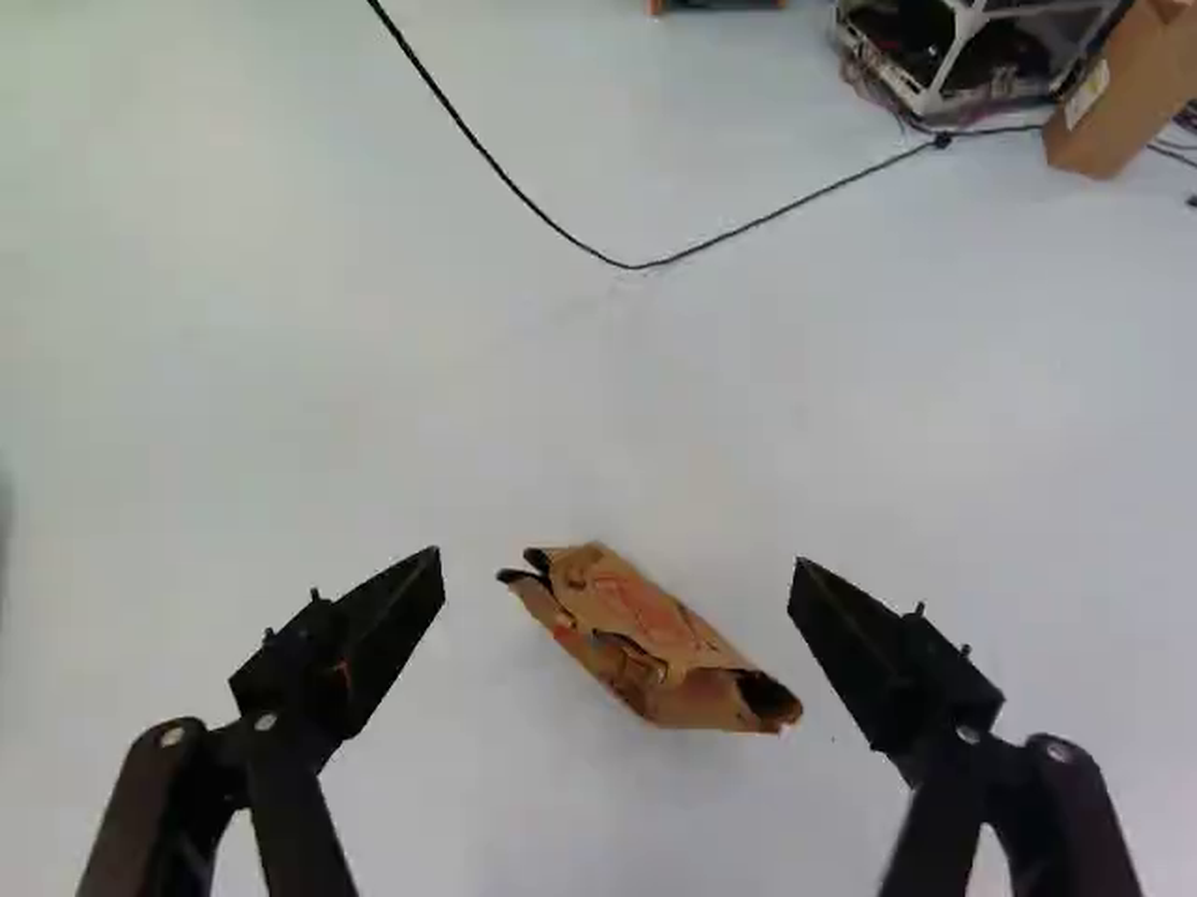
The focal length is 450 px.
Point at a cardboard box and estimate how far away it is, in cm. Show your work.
Location: (642, 643)
Edges: (530, 551), (749, 732)
Size in pixels = sqrt((749 - 530)^2 + (732 - 551)^2) = 284 px
Real size: about 33.1 cm
Distance = focal length * real size / size in pixels = 450 * 33.1 / 284 = 52.4 cm
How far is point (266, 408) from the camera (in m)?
1.01
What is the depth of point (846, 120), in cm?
137.9
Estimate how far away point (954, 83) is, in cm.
127.2
